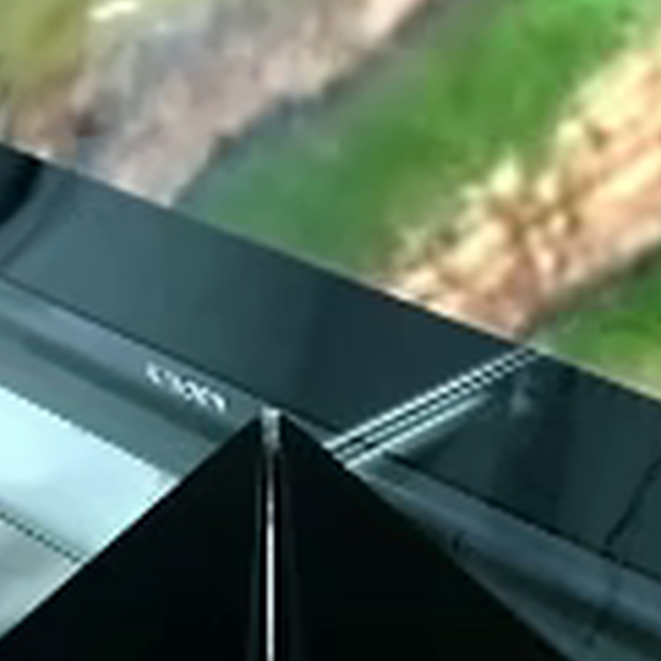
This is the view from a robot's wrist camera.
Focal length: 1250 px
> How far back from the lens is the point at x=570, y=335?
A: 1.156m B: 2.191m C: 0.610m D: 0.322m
D
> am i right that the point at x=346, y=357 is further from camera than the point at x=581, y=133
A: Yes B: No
A
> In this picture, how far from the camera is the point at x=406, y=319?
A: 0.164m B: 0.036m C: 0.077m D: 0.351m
D
